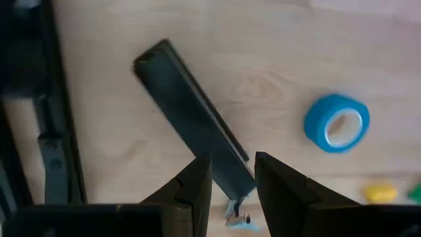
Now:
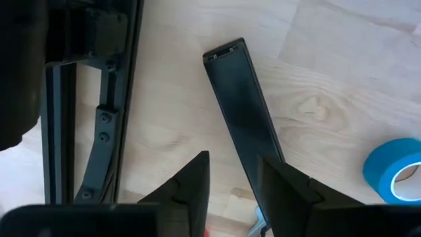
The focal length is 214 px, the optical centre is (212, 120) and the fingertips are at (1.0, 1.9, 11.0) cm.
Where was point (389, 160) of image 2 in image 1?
[320, 116]
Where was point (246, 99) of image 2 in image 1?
[184, 93]
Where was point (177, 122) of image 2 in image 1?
[128, 131]
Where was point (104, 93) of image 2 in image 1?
[41, 122]
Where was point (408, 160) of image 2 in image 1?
[336, 113]
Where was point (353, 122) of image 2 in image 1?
[285, 91]
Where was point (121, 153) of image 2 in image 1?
[80, 176]
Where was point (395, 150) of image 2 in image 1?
[324, 107]
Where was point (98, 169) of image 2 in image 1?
[59, 198]
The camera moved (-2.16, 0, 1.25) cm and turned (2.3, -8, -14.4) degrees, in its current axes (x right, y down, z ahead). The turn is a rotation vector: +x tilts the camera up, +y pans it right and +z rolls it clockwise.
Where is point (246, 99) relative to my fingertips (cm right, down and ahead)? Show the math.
Match in image 1: (184, 93)
Lens distortion: small
Without the rotation = (184, 93) rotated by (-2.3, 8, 14.4) degrees = (220, 99)
Parallax in x = 220 - 246 = -26 px
Pixels from centre = 220 - 212 = 8 px
Depth = (focal length · move right - pixels from centre · move ahead) / parallax = (214 · (-2.16) - 8 · 1.25) / (-26) = (-462.24 - 10) / (-26) = -472.24 / (-26) = 18.2 cm
Right of the camera = (x - centre x) · depth / focal length = (246 - 212) · 18.2 / 214 = 2.9 cm
Down from the camera = (y - centre y) · depth / focal length = (99 - 120) · 18.2 / 214 = -1.8 cm
Offset = (right, down, depth) - fingertips = (2.9, -1.8, 18.2) - (1.0, 1.9, 11.0) = (1.9, -3.7, 7.2) cm
Is that point where the fingertips would close? no
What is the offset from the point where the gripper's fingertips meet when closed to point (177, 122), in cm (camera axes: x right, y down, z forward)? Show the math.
Match in image 1: (128, 131)
Lens distortion: small
Without the rotation = (128, 131) rotated by (-2.3, 8, 14.4) degrees = (159, 122)
Parallax in x = 159 - 177 = -18 px
Pixels from centre = 159 - 212 = -53 px
Depth = (focal length · move right - pixels from centre · move ahead) / parallax = (214 · (-2.16) - (-53) · 1.25) / (-18) = (-462.24 - (-66.25)) / (-18) = -395.99 / (-18) = 22.0 cm
Right of the camera = (x - centre x) · depth / focal length = (177 - 212) · 22.0 / 214 = -3.6 cm
Down from the camera = (y - centre y) · depth / focal length = (122 - 120) · 22.0 / 214 = 0.2 cm
Offset = (right, down, depth) - fingertips = (-3.6, 0.2, 22.0) - (1.0, 1.9, 11.0) = (-4.6, -1.7, 11.0) cm
Is that point where the fingertips would close? no
